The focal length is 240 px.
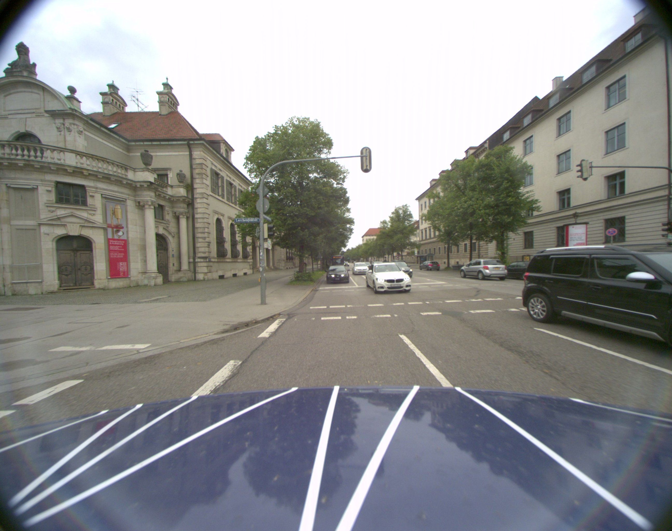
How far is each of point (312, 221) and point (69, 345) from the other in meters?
15.0

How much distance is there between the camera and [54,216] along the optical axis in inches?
518

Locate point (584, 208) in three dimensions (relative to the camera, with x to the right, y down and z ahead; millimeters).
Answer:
(25247, -6115, 24132)

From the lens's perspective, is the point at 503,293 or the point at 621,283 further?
the point at 503,293

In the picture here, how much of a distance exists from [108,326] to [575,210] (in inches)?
1480

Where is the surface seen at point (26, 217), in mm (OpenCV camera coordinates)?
(-16961, -2757, 12855)

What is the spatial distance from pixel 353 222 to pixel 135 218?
29.0 metres

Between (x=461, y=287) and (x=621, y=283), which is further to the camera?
(x=461, y=287)

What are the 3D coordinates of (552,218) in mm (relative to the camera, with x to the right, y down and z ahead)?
(25030, -5806, 27486)

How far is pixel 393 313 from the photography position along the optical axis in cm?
754

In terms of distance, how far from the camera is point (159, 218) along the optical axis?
62.7ft

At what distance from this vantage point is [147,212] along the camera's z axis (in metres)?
16.5

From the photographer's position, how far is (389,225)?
6780 cm

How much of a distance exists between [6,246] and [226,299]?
12.5 metres

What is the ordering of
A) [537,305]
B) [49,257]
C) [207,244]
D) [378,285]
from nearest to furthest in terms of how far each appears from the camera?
[537,305]
[378,285]
[49,257]
[207,244]

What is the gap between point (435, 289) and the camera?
1251 centimetres

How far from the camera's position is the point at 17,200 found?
41.8 feet

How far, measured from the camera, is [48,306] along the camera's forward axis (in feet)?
34.5

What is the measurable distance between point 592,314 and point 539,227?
33.4m

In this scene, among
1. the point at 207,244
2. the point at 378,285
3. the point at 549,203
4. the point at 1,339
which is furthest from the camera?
the point at 549,203

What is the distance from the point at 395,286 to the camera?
11.6 m

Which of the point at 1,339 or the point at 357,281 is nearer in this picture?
the point at 1,339

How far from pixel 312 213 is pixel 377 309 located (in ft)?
33.6
